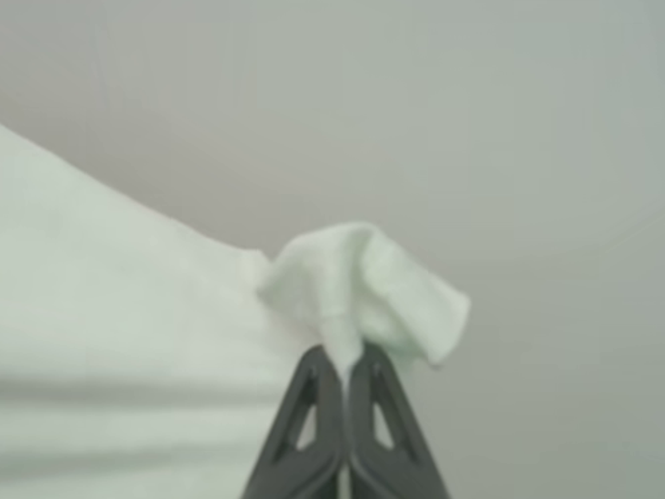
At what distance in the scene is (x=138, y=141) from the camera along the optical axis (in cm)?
31.7

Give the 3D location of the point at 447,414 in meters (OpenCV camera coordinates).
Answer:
(0.063, 0.090, 0.351)

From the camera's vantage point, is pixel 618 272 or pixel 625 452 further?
pixel 625 452

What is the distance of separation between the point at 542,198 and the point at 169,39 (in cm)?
18.4

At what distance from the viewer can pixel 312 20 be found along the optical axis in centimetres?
29.4

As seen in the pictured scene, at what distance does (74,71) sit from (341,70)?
123 mm

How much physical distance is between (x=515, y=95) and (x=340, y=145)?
8.0cm

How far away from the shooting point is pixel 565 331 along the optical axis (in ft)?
1.073

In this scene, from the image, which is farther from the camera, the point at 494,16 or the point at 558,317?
the point at 558,317

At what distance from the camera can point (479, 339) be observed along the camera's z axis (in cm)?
33.3

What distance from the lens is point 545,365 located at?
335 mm

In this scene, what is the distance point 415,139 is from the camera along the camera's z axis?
0.305m

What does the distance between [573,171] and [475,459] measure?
16.8 centimetres

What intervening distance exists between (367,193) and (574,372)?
0.144 metres

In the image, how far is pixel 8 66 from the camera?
31.1 cm

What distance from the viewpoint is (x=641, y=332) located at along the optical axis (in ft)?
1.060

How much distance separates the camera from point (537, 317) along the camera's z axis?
1.070 feet

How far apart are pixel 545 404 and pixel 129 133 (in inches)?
9.97

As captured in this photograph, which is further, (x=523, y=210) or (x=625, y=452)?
(x=625, y=452)

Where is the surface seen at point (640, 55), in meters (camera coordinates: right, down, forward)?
(0.132, -0.083, 0.286)

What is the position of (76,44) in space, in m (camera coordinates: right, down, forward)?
(-0.115, -0.092, 0.305)
